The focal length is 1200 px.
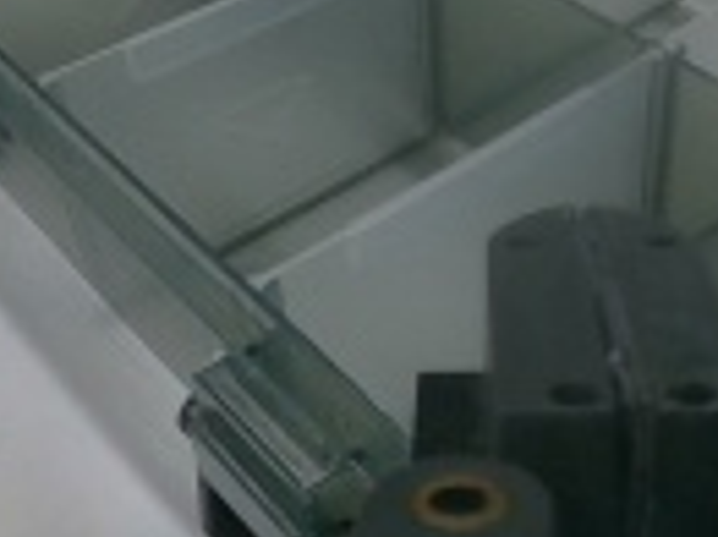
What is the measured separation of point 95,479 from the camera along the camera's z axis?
0.525 ft

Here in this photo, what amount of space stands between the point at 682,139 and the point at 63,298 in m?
0.096

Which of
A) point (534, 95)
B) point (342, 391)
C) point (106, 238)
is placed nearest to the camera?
point (342, 391)

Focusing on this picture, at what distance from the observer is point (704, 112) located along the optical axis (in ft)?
0.478

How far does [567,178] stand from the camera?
142 millimetres

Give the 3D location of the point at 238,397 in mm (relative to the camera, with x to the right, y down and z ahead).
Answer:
(-12, 13, 122)

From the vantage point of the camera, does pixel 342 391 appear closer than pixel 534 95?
Yes

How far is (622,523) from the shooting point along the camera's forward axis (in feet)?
0.252

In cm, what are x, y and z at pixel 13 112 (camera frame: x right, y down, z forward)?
(-4.4, -2.0, 15.9)

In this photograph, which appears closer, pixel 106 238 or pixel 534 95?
pixel 106 238

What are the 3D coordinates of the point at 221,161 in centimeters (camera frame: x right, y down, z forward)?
(-1.9, -1.6, 17.6)

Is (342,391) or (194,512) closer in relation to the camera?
(342,391)

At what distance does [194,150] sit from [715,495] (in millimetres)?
111

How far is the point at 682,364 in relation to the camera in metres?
0.080

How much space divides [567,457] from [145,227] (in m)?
0.070

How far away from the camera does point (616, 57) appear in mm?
155

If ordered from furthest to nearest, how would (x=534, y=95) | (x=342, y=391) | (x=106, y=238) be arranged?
(x=534, y=95)
(x=106, y=238)
(x=342, y=391)

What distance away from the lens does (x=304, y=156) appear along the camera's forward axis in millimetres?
185

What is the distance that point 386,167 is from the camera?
19.6 cm

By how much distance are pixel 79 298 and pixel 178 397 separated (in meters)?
0.027

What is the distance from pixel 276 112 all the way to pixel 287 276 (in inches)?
2.33

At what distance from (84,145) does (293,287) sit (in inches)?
1.29

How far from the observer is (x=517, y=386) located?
7.9cm
